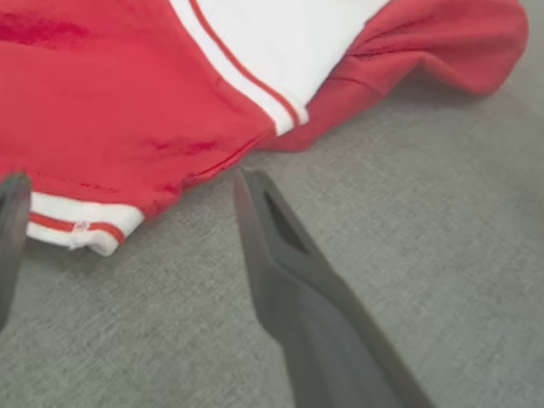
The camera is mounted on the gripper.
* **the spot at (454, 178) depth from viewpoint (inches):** 10.0
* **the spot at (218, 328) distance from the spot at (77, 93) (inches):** 3.8
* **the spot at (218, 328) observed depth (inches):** 6.6
